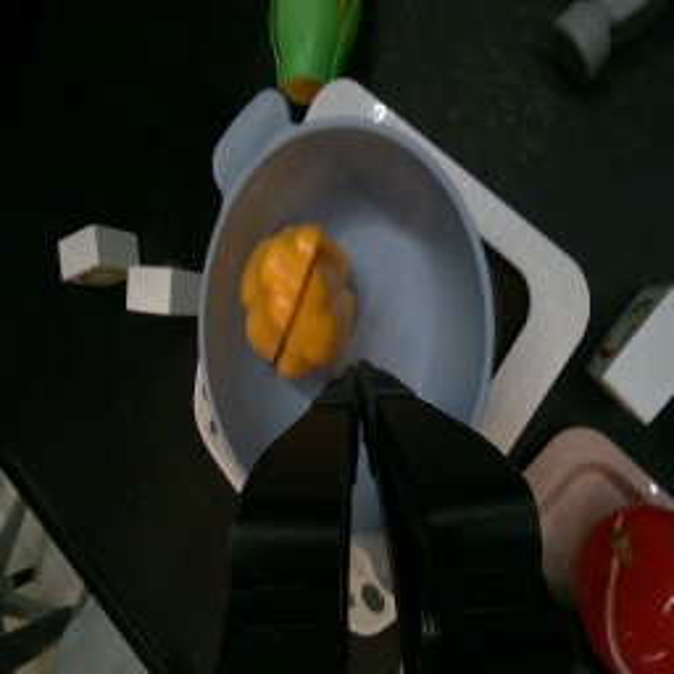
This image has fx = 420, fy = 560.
For the orange squash at pixel <290, 290> and the grey bowl at pixel <422, 290>, which is farther from the camera?
A: the grey bowl
B: the orange squash
A
How far is it from the spot at pixel <109, 404> over to the orange squash at pixel <290, 290>?
A: 0.343 m
B: 0.115 m
C: 0.239 m
D: 0.166 m
C
I need to know if the spot at pixel <96, 285> is closer than 0.78 m to the camera.
A: Yes
B: No
A
Of the spot at pixel <211, 627> and the spot at pixel <662, 422>, which sits deeper in the scene?
A: the spot at pixel <211, 627>
B: the spot at pixel <662, 422>
A
From the spot at pixel <96, 285>, how far is the grey bowl at pixel <422, 290>?
A: 1.200 m
B: 0.571 m
C: 0.272 m
D: 2.520 m
C
